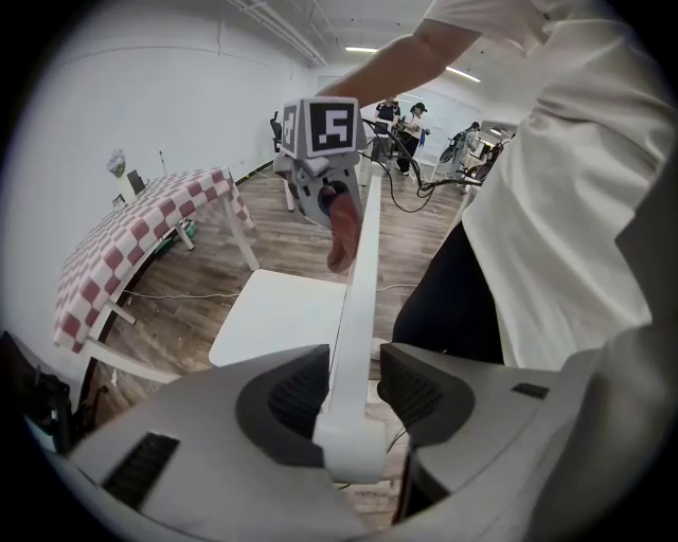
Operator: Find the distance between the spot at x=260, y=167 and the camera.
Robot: about 231.2 cm
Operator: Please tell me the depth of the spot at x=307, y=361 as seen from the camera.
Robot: about 7.3 cm
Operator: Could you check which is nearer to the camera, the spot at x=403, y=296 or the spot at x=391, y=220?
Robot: the spot at x=403, y=296
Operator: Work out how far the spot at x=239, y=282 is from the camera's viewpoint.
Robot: about 89.3 cm
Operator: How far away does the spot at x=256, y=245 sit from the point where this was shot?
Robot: about 119.9 cm
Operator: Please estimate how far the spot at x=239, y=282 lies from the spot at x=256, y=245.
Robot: about 41.8 cm
